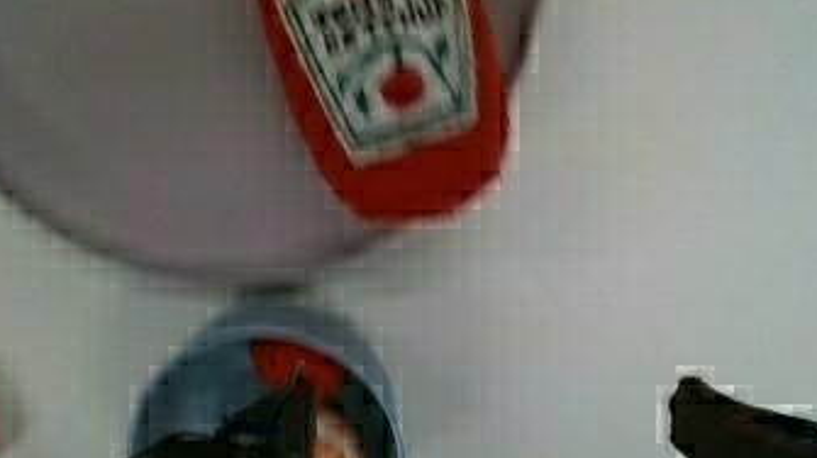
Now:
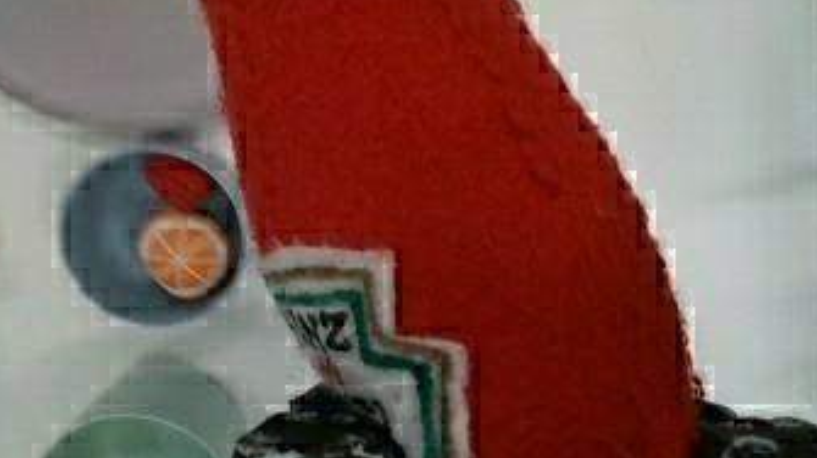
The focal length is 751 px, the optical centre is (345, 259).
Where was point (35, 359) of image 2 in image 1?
out of view
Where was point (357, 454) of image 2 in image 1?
on the gripper
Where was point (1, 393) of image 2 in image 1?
out of view
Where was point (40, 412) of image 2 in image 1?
out of view
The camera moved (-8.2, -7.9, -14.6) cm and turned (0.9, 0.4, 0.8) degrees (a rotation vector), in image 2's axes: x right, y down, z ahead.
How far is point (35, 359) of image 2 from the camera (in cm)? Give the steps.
In image 1: out of view, so can't triangulate
Depth by eye ≈ 44.2 cm
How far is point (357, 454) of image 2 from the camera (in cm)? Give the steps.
In image 1: it moves with the camera, so can't triangulate
Depth by eye ≈ 11.5 cm
